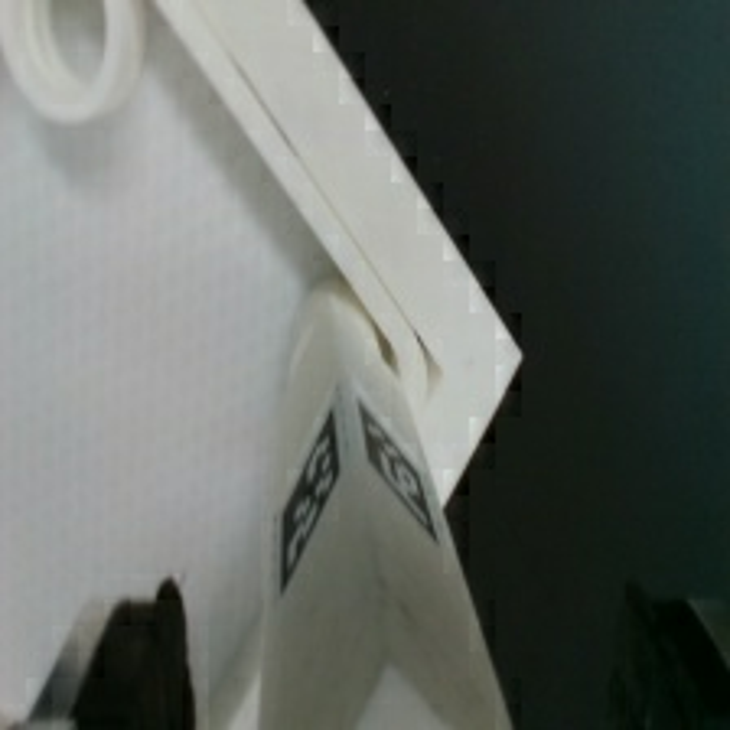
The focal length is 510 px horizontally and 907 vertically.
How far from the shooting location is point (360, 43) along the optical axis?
18.1 centimetres

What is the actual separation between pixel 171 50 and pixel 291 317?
0.07 m

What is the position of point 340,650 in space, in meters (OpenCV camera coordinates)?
(-0.005, 0.025, 0.080)

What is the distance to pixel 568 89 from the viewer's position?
0.19m

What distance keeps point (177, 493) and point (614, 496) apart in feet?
0.61

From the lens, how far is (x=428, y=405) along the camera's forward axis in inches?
7.07

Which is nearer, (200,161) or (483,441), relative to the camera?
(200,161)

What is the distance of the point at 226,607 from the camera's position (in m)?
0.21

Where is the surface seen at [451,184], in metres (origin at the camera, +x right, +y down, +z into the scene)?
(0.031, -0.037, 0.194)

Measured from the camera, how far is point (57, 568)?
203 millimetres

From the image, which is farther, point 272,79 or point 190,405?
point 190,405

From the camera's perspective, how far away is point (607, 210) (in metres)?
0.20

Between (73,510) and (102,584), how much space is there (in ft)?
0.07

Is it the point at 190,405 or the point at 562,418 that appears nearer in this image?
the point at 190,405

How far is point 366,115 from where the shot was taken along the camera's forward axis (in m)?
0.16

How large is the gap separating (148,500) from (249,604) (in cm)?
4.7

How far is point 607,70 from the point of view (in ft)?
0.64
